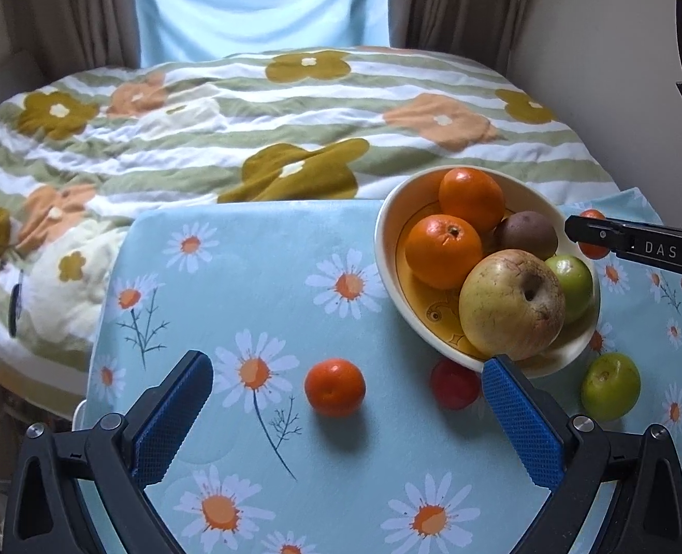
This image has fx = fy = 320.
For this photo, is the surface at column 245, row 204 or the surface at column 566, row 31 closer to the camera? The surface at column 245, row 204.
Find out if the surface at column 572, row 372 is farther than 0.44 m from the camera No.
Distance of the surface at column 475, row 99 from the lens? About 0.787 m.
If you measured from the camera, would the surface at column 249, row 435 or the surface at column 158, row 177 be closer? The surface at column 249, row 435.
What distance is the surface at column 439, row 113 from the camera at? About 0.707 m.
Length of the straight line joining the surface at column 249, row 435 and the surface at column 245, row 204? About 0.204 m.
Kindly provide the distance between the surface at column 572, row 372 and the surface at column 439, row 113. About 0.710 m.
